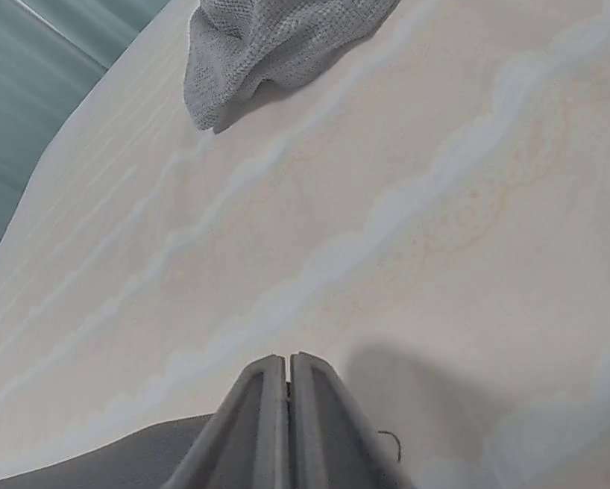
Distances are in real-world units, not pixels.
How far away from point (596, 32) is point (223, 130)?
205mm

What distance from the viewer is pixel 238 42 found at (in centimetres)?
18.9

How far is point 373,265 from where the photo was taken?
124mm

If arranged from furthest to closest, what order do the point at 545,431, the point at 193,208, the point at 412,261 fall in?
1. the point at 193,208
2. the point at 412,261
3. the point at 545,431

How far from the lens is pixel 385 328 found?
0.11 meters

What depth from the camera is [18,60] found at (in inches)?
47.91

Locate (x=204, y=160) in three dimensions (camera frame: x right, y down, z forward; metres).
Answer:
(-0.064, -0.052, 0.236)

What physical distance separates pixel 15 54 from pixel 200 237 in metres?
1.67

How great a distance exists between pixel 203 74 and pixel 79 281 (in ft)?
0.68

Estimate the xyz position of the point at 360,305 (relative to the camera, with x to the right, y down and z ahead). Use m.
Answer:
(0.017, 0.019, 0.121)

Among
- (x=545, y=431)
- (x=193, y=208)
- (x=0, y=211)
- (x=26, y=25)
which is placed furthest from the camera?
(x=0, y=211)

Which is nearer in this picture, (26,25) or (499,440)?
(499,440)

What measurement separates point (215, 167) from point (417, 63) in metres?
0.13

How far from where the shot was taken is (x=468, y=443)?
8.6 cm

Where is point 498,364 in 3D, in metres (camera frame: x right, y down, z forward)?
(0.046, 0.030, 0.088)

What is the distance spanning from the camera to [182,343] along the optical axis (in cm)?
17.2

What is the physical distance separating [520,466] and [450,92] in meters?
0.12

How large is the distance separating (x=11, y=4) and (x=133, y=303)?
1.59 m

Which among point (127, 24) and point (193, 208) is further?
point (127, 24)

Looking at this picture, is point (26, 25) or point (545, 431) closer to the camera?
point (545, 431)

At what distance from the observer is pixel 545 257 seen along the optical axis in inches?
3.51

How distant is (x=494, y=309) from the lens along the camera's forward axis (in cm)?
9.4

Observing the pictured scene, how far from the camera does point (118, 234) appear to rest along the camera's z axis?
28.3cm
